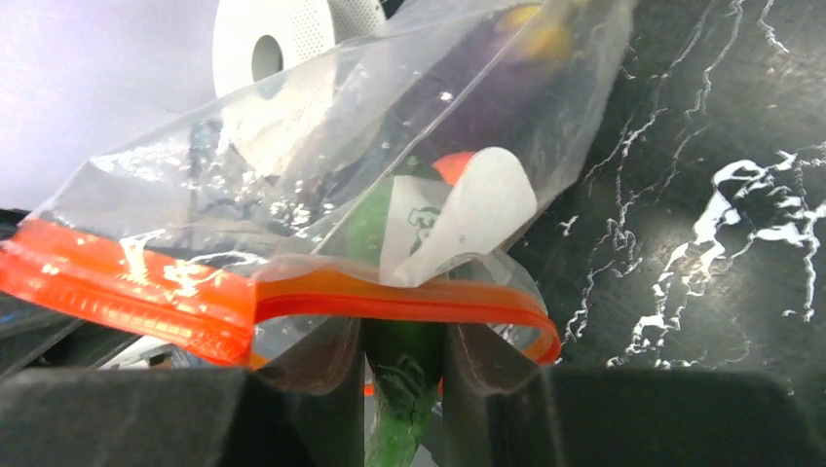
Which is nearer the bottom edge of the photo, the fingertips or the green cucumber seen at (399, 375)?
The green cucumber seen at (399, 375).
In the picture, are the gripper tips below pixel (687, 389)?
No.
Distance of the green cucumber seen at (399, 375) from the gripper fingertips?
About 40 millimeters.
